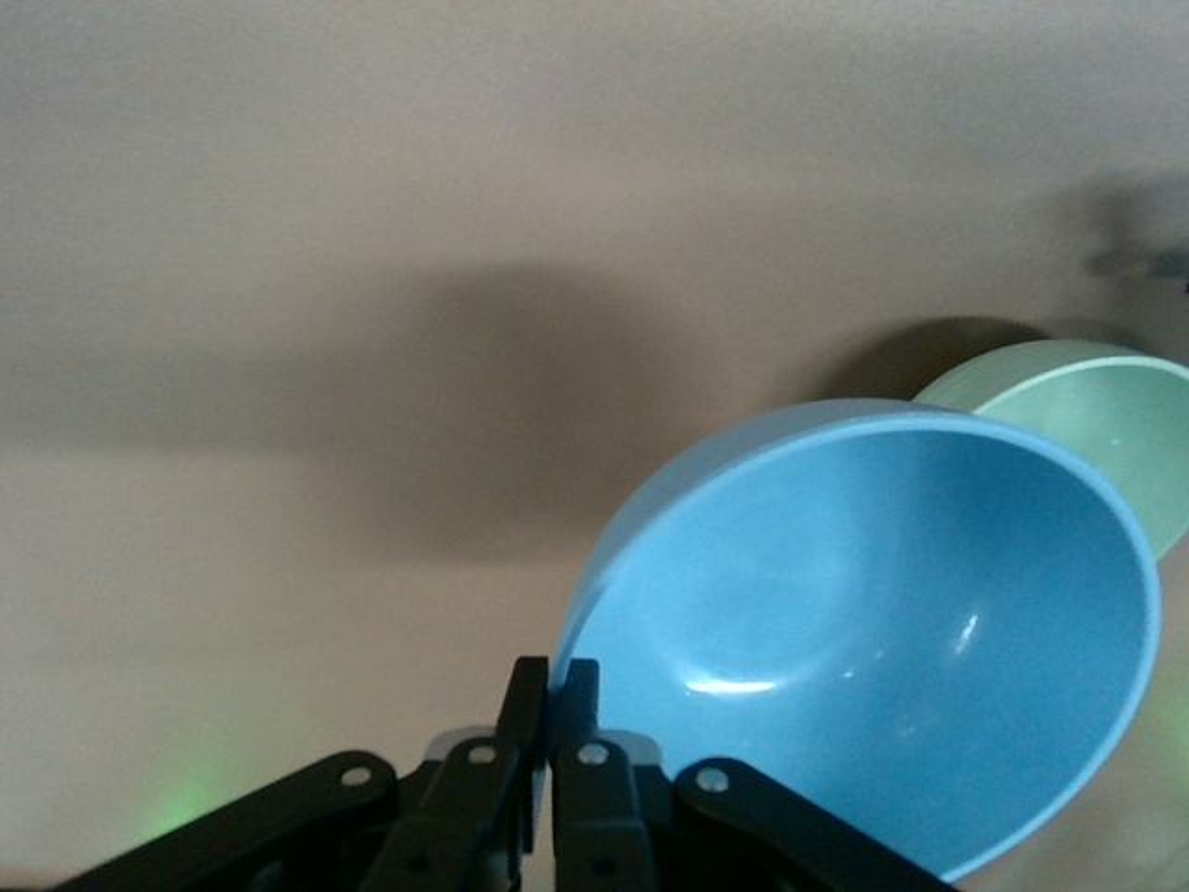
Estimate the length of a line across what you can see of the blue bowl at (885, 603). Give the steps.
Physical size ~ 12.2 cm
Opposite edges: (618, 515), (1134, 711)
Size in the image = sqrt((1134 - 618)**2 + (711 - 515)**2) = 552 px
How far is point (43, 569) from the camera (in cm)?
30.7
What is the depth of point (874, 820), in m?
0.187
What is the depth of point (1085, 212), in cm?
26.6
